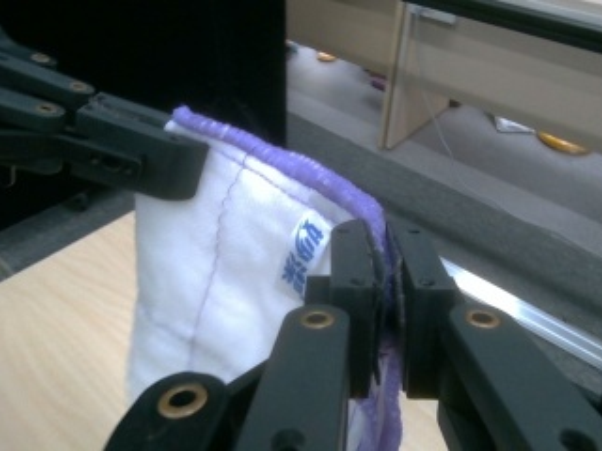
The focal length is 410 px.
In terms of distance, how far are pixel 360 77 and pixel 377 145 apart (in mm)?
704

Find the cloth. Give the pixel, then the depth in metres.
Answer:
(221, 273), 0.137 metres

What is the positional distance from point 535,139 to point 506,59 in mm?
746

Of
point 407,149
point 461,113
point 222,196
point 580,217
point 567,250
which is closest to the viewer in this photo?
point 222,196

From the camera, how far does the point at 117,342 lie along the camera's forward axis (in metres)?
0.451

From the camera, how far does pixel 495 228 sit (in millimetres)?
1425

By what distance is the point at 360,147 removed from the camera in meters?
1.821

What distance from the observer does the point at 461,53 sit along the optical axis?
1362 mm

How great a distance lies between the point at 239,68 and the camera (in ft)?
4.731

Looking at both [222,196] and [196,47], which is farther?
[196,47]

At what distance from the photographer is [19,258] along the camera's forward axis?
1.346 meters

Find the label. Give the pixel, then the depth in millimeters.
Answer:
(305,254), 111 millimeters

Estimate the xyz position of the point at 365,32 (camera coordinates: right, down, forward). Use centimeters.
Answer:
(25.4, -75.0, 156.9)

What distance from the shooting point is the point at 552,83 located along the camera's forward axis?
1.215 meters

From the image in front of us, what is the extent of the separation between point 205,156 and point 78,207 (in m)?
1.576

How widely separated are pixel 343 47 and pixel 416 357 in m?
1.789

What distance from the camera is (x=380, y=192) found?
159.0 cm

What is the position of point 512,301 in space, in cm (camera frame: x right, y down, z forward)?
(63.9, 23.0, 118.2)

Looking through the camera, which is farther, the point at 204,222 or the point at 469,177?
the point at 469,177

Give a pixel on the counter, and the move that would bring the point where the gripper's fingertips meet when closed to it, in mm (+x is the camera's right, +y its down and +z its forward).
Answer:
(23,357), offset (-302, 130, 332)
